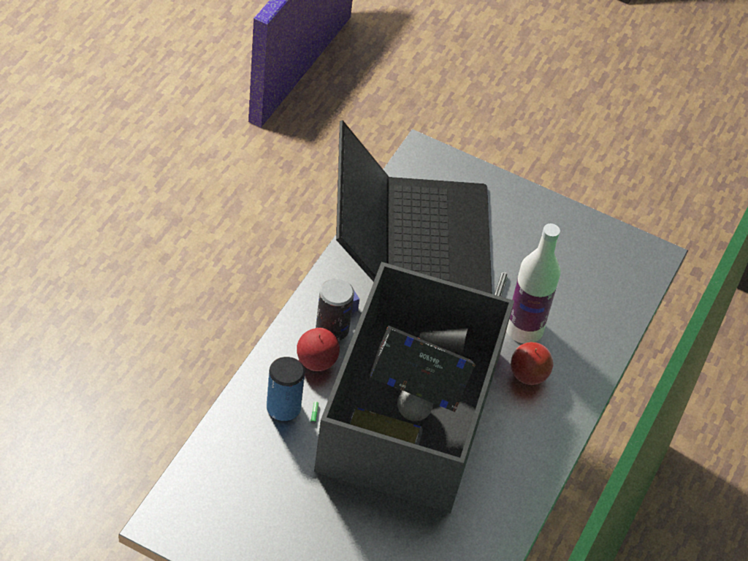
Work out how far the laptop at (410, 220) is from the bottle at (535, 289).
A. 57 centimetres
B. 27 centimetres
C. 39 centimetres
C. 39 centimetres

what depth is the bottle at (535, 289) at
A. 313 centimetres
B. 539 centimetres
A. 313 centimetres

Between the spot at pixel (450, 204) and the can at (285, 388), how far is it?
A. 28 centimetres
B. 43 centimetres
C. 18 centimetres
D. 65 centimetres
D. 65 centimetres

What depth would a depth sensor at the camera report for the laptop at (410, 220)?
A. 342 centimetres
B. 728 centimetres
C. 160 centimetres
A. 342 centimetres

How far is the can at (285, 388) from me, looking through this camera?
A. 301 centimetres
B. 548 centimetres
A. 301 centimetres

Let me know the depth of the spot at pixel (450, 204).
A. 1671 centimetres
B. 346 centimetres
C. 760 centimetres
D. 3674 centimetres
B. 346 centimetres

